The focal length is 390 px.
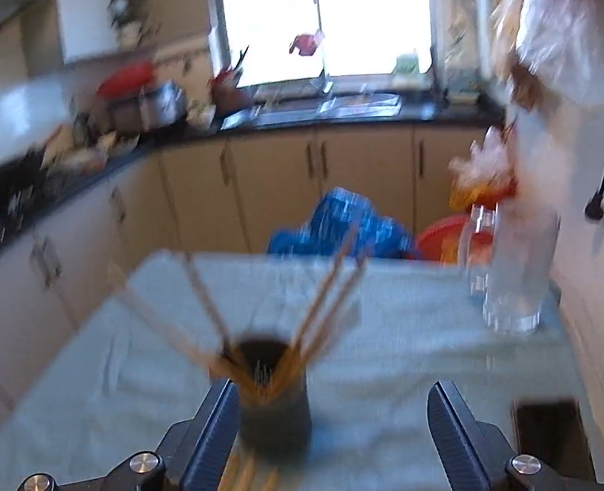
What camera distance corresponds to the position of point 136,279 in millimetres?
662

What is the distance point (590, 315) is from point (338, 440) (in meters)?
0.528

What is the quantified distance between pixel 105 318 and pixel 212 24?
182.5 centimetres

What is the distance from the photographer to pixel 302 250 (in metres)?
0.942

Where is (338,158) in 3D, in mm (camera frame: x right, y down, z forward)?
(136, -333, 1455)

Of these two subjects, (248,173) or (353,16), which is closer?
(248,173)

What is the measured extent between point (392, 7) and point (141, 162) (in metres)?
1.393

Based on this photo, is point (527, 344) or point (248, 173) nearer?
point (527, 344)

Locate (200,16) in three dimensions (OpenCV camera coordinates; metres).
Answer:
(-0.564, -1.242, 1.792)

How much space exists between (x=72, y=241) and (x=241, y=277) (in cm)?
89.3

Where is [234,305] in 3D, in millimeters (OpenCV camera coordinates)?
(-99, 86, 558)

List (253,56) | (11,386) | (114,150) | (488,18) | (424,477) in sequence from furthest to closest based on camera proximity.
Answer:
(253,56), (114,150), (488,18), (11,386), (424,477)

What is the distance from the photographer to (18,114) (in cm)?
135.0

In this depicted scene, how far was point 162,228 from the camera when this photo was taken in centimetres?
170.1

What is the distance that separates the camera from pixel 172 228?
1.775 metres

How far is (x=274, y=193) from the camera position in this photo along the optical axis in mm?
1594

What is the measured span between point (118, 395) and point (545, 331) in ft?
1.788

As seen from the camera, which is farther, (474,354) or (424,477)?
(474,354)

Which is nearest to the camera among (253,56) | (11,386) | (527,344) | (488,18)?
(527,344)

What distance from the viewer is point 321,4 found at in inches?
67.82

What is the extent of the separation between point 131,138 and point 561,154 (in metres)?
1.626

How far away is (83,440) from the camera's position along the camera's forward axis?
355 millimetres

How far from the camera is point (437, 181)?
1.389 m
